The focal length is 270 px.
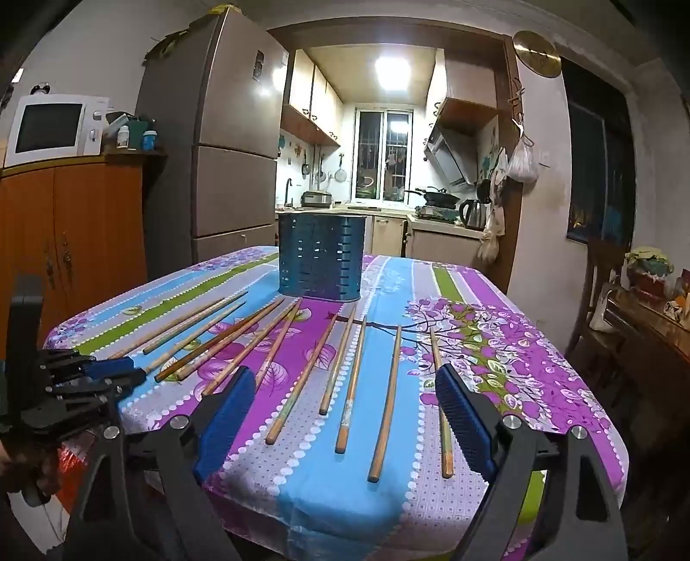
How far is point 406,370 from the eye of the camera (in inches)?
10.26

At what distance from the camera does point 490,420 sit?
0.069 meters

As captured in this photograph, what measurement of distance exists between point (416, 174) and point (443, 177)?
0.363m

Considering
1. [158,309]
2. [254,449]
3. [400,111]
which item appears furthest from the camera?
[400,111]

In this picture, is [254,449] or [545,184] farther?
[545,184]

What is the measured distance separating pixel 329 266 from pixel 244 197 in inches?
33.23

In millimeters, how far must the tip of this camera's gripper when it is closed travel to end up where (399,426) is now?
98

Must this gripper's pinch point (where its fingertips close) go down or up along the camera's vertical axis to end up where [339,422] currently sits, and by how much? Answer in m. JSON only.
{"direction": "down", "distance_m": 0.063}

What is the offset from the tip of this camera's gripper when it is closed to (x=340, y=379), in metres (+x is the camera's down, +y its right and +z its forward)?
(0.045, -0.004, 0.114)

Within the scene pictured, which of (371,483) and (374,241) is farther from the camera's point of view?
(374,241)

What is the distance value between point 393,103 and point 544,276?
9.766ft

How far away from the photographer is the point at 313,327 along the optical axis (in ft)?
1.132

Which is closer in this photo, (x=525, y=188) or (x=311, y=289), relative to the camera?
(x=311, y=289)

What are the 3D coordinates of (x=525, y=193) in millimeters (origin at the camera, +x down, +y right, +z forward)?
(-531, 966, 1096)

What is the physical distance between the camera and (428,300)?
0.452 m

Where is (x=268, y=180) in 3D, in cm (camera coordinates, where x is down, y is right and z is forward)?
(-56.2, -37.3, 119.8)

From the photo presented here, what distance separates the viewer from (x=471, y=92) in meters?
1.192

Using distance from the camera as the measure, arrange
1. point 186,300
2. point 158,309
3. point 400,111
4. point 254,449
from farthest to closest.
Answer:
1. point 400,111
2. point 186,300
3. point 158,309
4. point 254,449

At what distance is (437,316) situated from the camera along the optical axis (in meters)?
0.392

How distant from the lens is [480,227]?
1.565m

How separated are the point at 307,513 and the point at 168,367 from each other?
0.677 feet

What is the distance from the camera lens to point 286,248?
0.433m

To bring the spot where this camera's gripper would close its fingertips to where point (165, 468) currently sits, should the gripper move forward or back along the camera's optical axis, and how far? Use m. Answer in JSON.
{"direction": "back", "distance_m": 0.081}

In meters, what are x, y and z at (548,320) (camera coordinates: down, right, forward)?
(0.164, 1.259, 1.273)

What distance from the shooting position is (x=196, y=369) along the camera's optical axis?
23.4 cm

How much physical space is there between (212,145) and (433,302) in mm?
925

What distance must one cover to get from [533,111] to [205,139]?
162.6 cm
